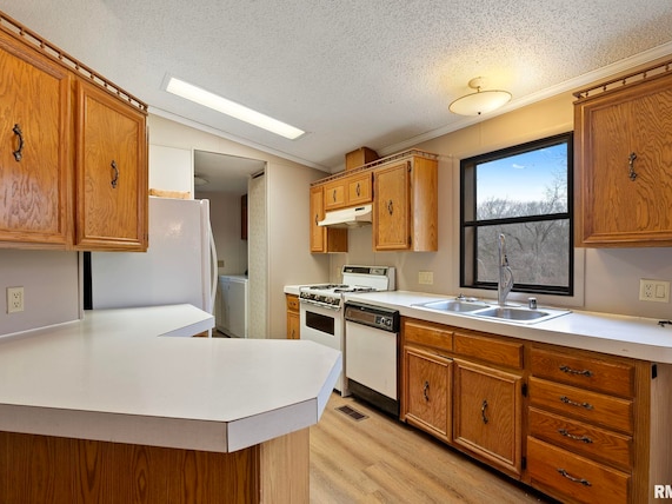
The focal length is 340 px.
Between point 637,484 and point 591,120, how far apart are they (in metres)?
1.70

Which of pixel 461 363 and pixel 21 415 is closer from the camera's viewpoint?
pixel 21 415

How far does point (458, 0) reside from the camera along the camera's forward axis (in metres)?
1.65

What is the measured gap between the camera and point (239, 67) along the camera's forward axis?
2.48 m

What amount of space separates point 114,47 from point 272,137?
1618mm

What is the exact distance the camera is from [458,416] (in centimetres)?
211

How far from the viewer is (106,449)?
902 mm

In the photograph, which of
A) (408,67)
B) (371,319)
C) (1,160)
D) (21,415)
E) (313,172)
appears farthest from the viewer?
(313,172)

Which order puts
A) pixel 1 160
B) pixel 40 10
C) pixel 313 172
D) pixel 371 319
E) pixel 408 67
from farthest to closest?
pixel 313 172 → pixel 371 319 → pixel 408 67 → pixel 40 10 → pixel 1 160

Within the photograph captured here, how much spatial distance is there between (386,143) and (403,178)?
27.2 inches

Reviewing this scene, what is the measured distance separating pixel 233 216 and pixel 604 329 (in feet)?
17.9

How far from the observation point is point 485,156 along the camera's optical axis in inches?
108

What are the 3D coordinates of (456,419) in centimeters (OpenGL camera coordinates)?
(74, -103, -213)

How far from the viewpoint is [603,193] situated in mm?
1788

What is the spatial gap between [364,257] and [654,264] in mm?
2456

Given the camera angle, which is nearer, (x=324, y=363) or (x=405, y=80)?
(x=324, y=363)

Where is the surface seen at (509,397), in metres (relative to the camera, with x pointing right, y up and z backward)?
(0.93, -0.78, -1.85)

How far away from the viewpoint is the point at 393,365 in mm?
2563

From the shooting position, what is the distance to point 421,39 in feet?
6.36

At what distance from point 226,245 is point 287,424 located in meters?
5.51

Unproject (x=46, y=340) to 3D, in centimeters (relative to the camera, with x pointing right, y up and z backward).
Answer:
(-118, -36, -140)

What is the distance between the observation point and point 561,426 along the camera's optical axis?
164 centimetres

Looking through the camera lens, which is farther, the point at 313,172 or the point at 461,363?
the point at 313,172
